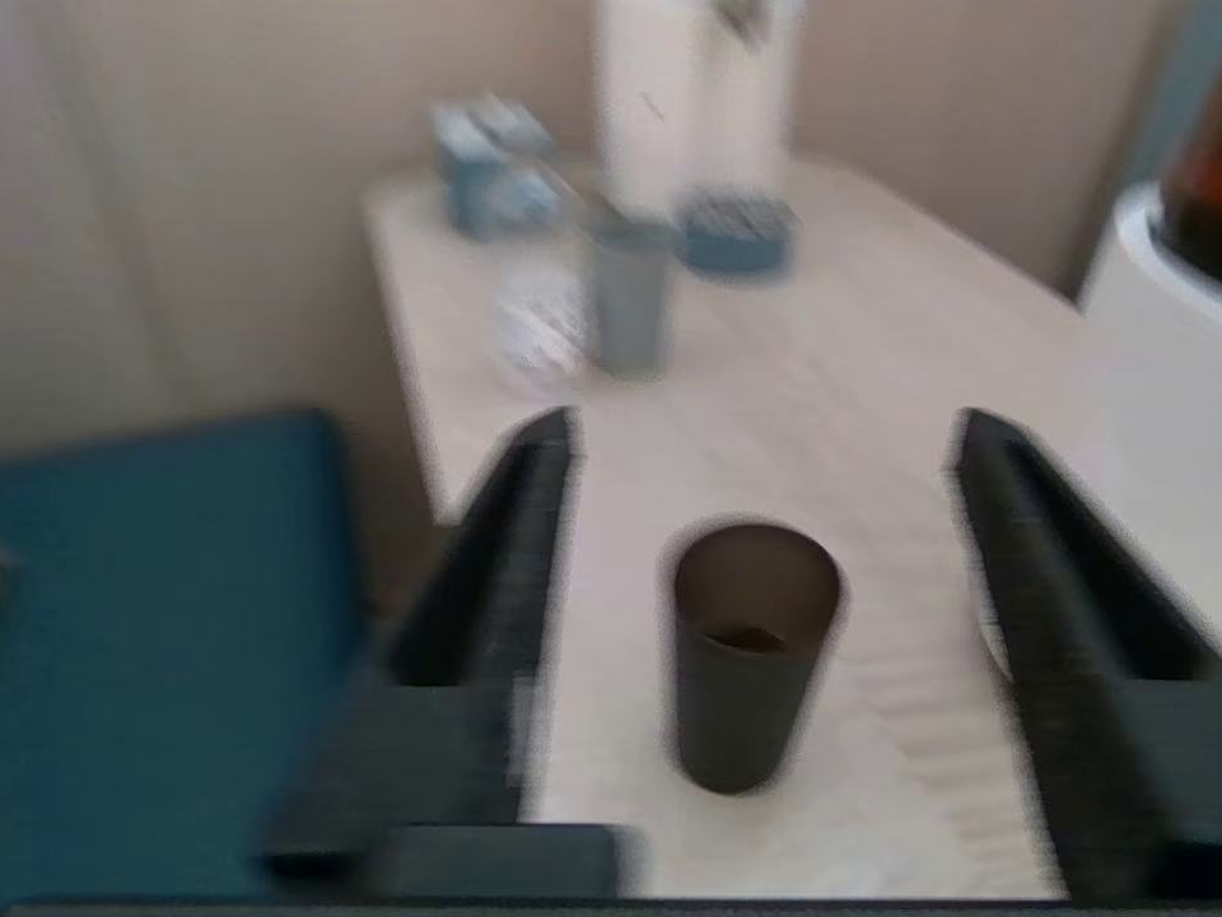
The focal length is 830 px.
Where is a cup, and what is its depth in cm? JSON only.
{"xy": [749, 656], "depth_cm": 32.0}
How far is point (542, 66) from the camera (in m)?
1.07
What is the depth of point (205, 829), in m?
0.67
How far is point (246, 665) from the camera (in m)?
0.80
